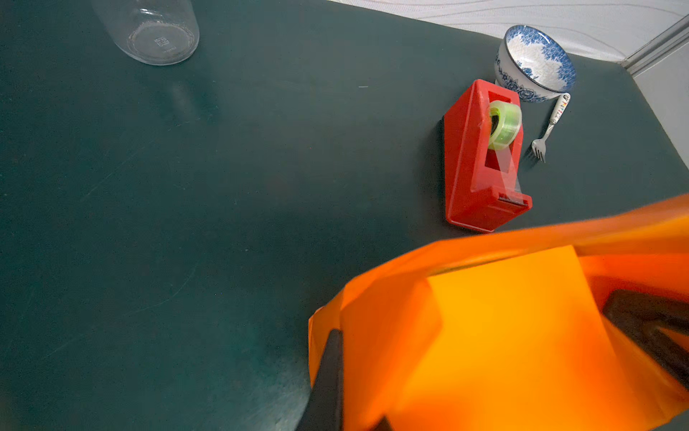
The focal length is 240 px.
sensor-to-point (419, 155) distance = 12 inches
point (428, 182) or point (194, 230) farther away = point (428, 182)
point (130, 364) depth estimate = 7 inches
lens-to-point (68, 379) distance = 7 inches
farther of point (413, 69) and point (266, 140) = point (413, 69)
